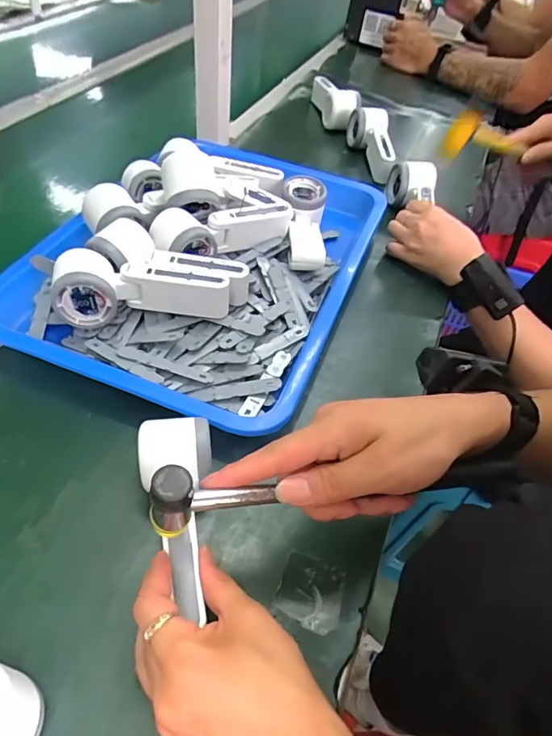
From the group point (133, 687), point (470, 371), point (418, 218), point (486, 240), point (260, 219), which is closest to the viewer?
point (133, 687)

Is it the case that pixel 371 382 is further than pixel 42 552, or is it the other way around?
pixel 371 382

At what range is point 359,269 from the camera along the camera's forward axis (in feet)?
1.98

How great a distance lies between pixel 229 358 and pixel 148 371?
0.253ft

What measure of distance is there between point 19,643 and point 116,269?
33.6 cm

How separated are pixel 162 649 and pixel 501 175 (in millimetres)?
1376

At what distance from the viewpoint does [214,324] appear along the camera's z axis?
1.532 feet

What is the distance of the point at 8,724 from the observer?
20.7 cm

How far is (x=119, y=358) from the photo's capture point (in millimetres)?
422

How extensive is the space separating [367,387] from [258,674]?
316 millimetres

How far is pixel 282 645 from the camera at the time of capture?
0.774 ft

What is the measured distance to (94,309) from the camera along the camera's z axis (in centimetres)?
43.9

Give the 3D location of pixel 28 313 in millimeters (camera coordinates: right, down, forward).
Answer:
(-263, -52, 480)

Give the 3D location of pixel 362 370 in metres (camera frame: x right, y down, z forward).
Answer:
(0.090, 0.008, 0.495)

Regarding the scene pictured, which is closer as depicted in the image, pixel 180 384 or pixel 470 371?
pixel 470 371

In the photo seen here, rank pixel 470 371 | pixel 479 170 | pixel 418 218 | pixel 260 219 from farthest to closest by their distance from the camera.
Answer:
pixel 479 170 > pixel 418 218 > pixel 260 219 > pixel 470 371

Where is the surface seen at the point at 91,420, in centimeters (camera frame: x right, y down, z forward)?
(-17.0, 5.1, 40.1)

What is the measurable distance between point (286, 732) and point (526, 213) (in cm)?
139.8

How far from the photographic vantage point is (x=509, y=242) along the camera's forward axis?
1391mm

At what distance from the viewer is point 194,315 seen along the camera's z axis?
1.541 feet

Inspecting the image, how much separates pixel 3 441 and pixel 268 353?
25.3cm

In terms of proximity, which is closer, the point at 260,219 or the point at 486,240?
the point at 260,219

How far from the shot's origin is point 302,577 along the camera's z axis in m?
0.32
